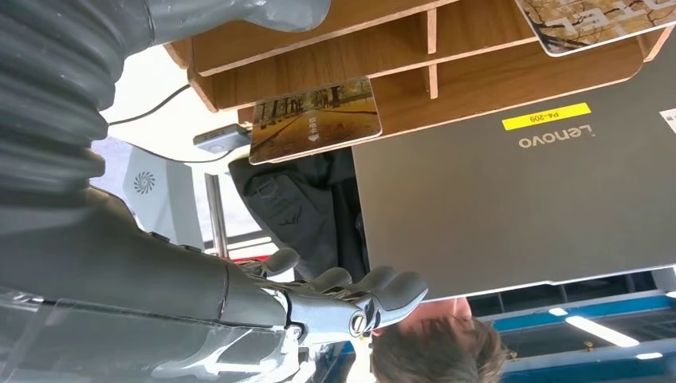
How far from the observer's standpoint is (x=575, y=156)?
289 millimetres

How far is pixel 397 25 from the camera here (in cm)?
15.1

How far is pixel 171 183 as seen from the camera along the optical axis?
1.37m

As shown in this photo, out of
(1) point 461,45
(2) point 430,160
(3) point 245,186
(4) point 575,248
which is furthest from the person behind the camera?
(3) point 245,186

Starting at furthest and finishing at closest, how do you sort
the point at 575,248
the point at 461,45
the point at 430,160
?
1. the point at 430,160
2. the point at 575,248
3. the point at 461,45

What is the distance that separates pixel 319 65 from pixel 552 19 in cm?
8.9

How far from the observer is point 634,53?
0.16m

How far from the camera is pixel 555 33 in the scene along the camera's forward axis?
0.11 metres

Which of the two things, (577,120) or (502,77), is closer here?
(502,77)

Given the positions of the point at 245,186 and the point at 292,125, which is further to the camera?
the point at 245,186

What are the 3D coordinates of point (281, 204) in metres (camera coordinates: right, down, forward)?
(-0.089, 0.014, 0.553)

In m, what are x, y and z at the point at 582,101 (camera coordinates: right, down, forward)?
(0.224, -0.086, 0.310)

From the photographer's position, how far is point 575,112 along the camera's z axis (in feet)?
1.01

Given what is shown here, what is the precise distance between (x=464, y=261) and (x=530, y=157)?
0.11 m

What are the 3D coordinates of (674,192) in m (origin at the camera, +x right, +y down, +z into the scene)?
(0.256, -0.002, 0.259)

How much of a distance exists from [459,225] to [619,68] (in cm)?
15.3

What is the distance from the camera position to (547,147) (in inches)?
11.75

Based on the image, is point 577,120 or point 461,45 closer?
point 461,45

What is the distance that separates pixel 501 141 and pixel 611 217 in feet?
0.34

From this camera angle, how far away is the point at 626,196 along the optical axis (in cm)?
26.5

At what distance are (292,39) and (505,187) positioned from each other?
23.0cm

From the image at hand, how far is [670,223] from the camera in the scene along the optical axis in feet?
0.82

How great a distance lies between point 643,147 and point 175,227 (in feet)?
4.66
